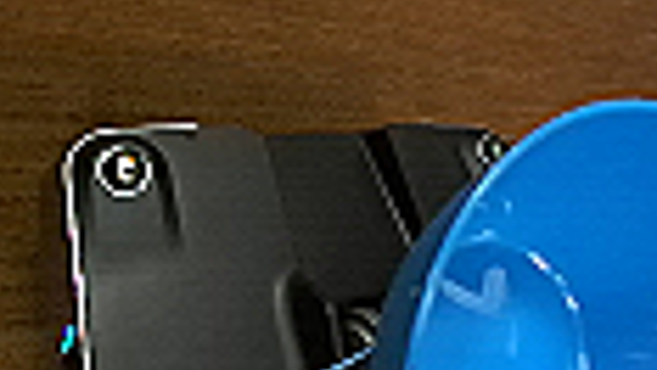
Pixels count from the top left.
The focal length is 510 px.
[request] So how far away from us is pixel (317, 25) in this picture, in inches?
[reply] It's 39 inches away.
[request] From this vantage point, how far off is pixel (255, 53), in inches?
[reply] It's roughly 37 inches from the lens.
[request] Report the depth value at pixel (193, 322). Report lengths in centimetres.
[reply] Looks like 48 centimetres.
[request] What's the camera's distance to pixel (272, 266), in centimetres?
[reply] 54 centimetres.
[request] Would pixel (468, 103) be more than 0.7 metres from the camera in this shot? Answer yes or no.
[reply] Yes
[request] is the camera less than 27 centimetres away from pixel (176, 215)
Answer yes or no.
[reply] No
